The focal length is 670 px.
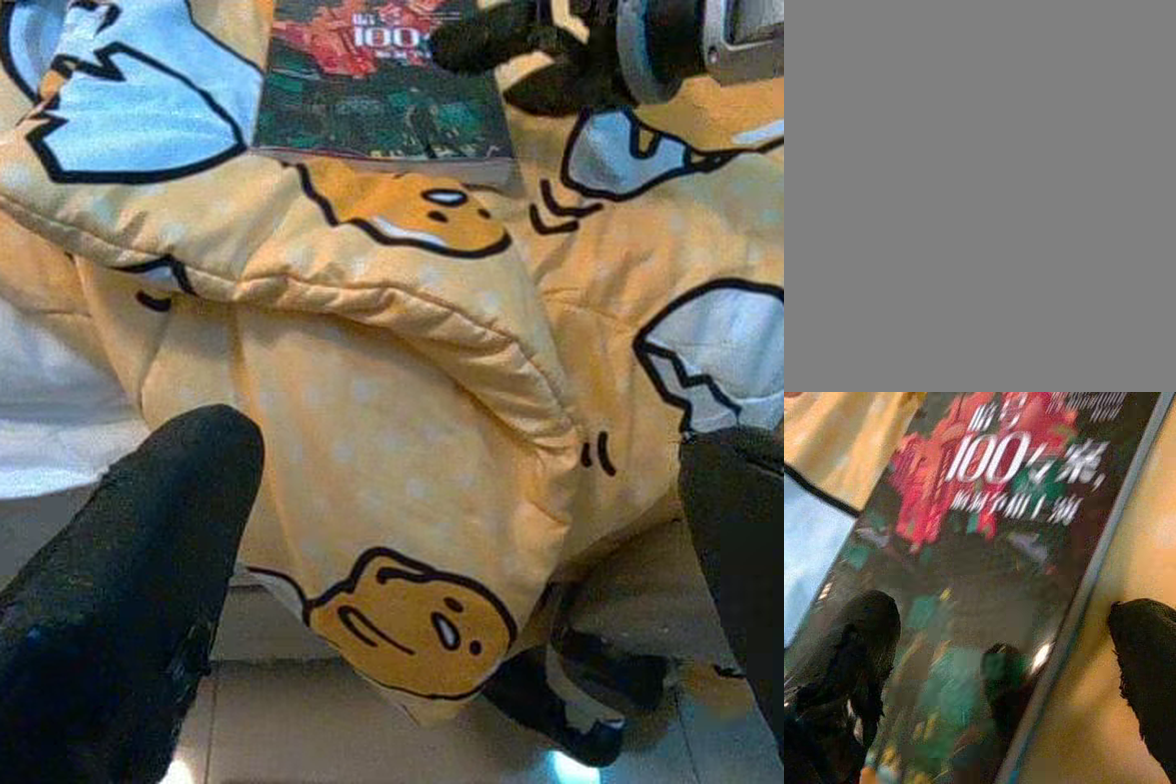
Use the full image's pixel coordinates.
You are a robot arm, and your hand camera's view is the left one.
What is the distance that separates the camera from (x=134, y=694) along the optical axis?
2.50 inches

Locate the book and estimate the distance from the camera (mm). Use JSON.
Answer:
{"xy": [376, 76], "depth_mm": 408}

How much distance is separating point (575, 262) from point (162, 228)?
22.2 centimetres

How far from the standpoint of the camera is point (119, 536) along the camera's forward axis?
0.066 metres

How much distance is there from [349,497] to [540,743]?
0.560 metres

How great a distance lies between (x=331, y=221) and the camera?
12.20 inches

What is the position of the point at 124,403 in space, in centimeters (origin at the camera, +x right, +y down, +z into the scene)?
(-14.2, 0.7, 36.1)

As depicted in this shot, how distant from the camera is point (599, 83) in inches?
12.97

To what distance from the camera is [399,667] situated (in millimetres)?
416

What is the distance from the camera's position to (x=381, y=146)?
36.8cm

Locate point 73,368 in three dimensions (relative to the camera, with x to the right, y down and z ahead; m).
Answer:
(-0.167, -0.012, 0.354)

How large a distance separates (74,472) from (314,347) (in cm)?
17.2

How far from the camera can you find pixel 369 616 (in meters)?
0.387

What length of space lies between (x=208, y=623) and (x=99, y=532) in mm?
20

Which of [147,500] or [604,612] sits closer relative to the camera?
[147,500]

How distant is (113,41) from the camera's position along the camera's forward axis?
1.075 feet

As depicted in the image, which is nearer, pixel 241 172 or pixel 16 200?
pixel 16 200

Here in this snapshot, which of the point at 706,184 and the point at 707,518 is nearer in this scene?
the point at 707,518
